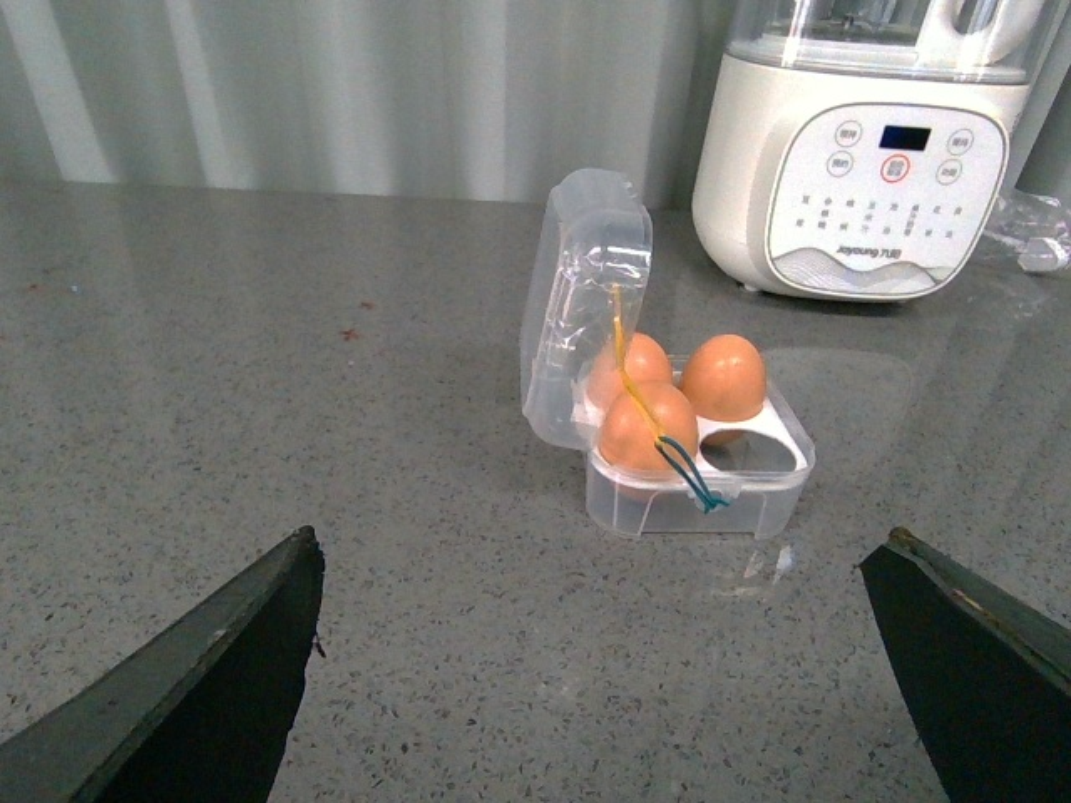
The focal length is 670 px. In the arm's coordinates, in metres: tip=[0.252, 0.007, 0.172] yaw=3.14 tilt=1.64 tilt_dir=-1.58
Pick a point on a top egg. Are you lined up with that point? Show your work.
Top egg: pixel (723, 380)
Going straight down, the gripper lands: below the image
Offset right in the image ≈ 0.083 m
Offset up in the image ≈ 0.203 m
Image right, in the arm's axes = (cos(yaw), sin(yaw)) = (cos(3.14), sin(3.14)) = (-1.000, 0.002)
Image up, in the arm's axes = (-sin(yaw), cos(yaw)) = (-0.002, -1.000)
Move = offset right × image right + offset up × image up = 0.083 × (-1.000, 0.002) + 0.203 × (-0.002, -1.000) = (-0.083, -0.203) m
Goal = tip + move = (0.252, 0.007) + (-0.083, -0.203) = (0.169, -0.196) m
Distance to move = √((-0.083)² + (-0.203)²) = 0.219 m
Lined up (within 0.02 m)? 0.219 ≥ 0.02, so no
